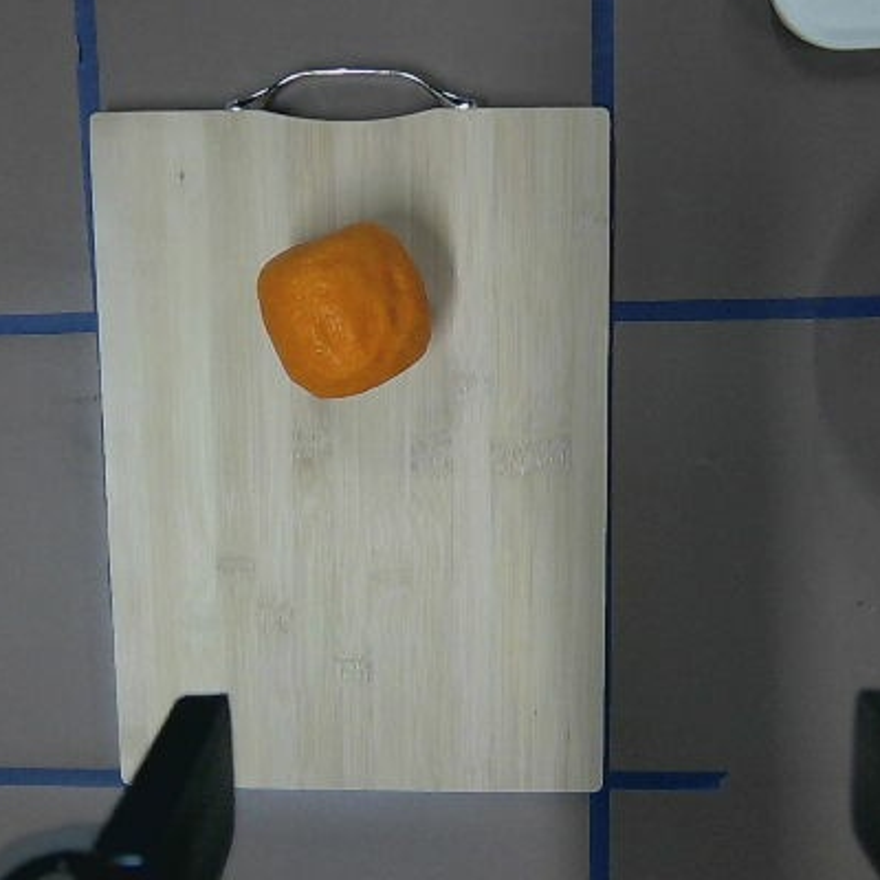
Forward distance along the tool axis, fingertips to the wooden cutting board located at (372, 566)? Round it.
13 inches
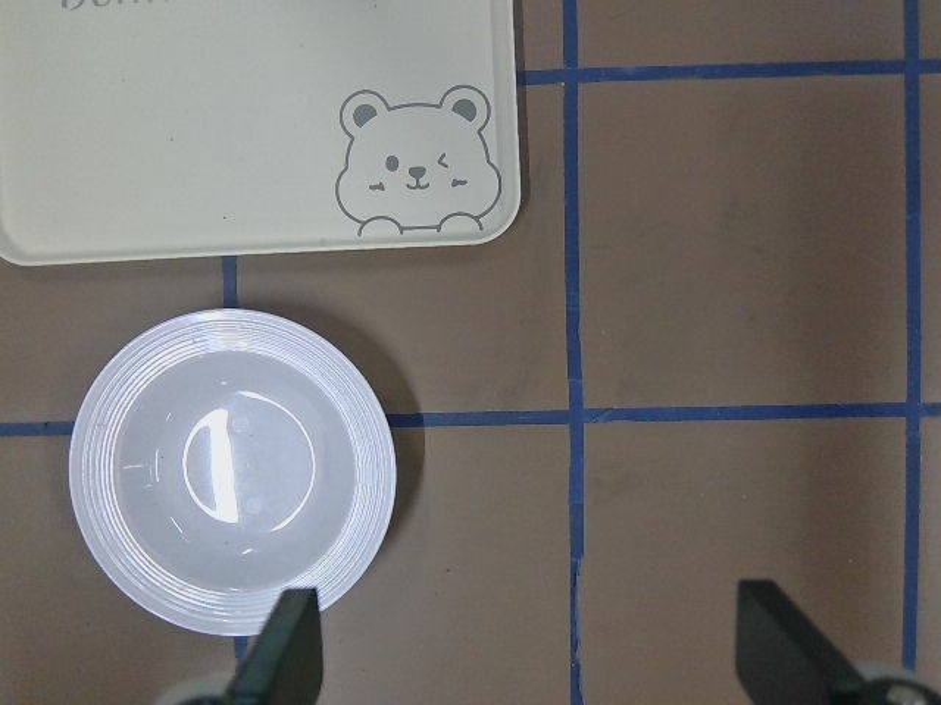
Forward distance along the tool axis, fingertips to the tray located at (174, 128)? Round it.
13 inches
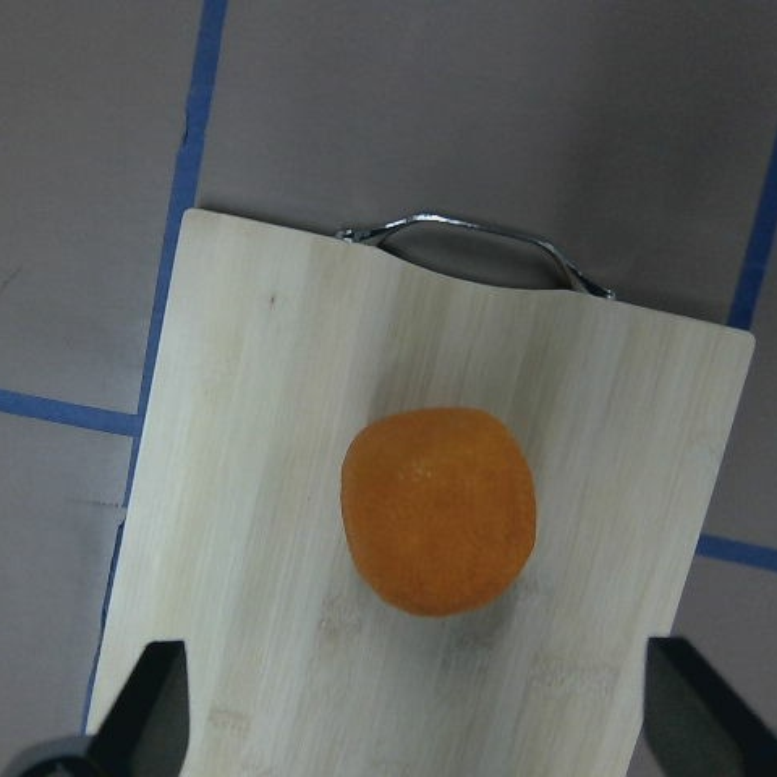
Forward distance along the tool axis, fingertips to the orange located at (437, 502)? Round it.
3 inches
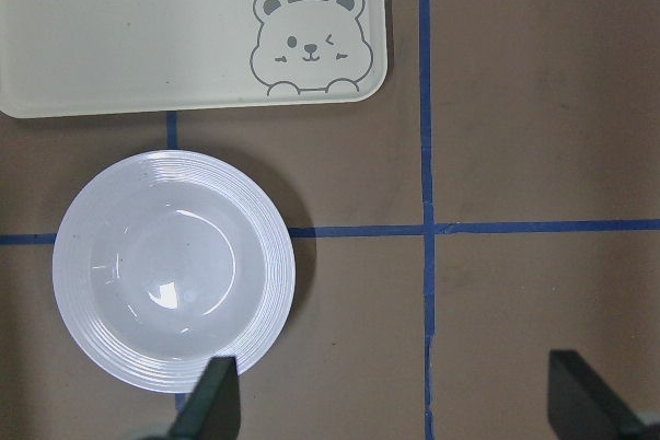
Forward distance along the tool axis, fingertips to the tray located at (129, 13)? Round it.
13 inches
